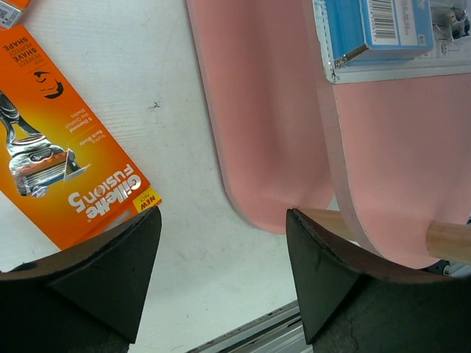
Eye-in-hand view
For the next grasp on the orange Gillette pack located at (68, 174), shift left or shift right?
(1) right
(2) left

2

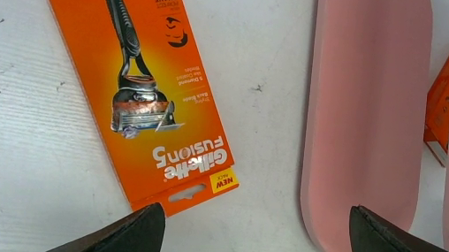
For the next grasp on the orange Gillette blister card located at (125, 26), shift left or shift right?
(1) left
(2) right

1

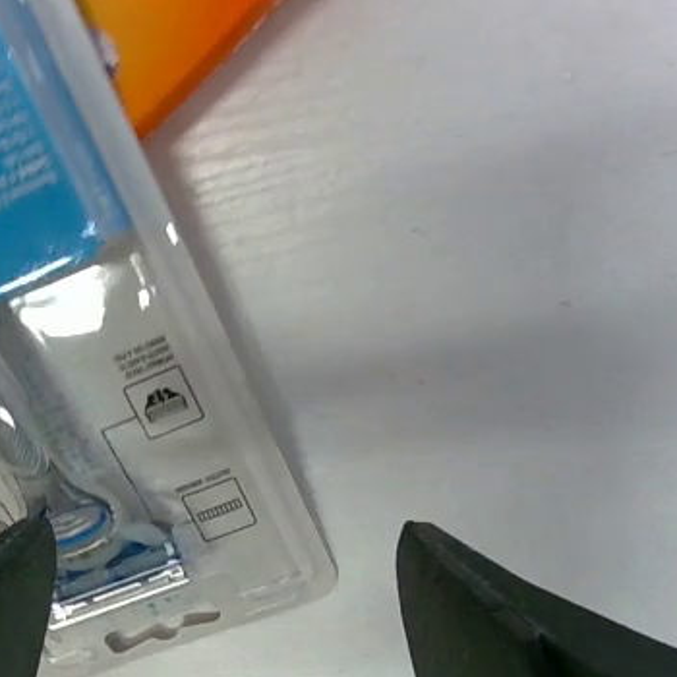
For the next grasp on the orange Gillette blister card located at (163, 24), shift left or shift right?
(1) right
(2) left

2

